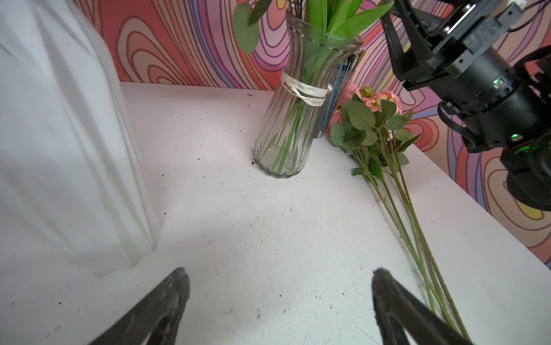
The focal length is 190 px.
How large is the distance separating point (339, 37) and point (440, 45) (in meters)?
0.098

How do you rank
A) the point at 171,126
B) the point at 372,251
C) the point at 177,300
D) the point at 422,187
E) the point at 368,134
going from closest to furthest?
1. the point at 177,300
2. the point at 372,251
3. the point at 171,126
4. the point at 368,134
5. the point at 422,187

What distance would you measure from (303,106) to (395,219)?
0.819 ft

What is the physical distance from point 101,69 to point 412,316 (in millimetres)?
168

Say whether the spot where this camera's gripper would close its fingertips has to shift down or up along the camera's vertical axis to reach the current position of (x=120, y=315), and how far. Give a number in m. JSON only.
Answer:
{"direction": "down", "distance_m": 0.077}

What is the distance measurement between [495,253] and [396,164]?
0.792 feet

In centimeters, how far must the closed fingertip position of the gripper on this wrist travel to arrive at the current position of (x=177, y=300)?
4.6

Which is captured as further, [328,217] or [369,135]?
[369,135]

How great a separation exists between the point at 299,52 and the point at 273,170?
169 millimetres

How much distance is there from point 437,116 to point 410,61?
508 mm

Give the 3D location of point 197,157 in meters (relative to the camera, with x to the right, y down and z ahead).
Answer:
(-0.133, -0.019, 0.324)

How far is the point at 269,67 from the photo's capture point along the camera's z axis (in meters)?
0.549

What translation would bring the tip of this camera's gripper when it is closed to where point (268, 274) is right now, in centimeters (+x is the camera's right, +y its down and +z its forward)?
(-1.0, 7.1, 14.2)

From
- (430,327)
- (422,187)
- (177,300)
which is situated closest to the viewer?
(430,327)

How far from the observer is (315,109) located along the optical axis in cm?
26.9

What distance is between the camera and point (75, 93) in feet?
0.292

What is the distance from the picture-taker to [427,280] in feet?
0.938

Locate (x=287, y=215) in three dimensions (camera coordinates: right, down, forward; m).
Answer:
(0.017, 0.067, 0.299)

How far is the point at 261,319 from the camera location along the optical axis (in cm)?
20.7

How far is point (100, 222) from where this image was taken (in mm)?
137

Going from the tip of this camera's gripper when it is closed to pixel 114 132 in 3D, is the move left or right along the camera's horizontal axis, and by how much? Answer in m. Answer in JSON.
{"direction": "left", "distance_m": 0.095}

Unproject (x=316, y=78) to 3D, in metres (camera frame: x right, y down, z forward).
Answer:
(0.049, -0.105, 0.238)

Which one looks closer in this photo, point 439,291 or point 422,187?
point 439,291

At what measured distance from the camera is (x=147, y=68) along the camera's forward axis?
42.9 cm

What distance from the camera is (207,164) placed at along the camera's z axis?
32.0 centimetres

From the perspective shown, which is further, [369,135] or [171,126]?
[369,135]

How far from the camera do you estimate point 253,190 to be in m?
0.313
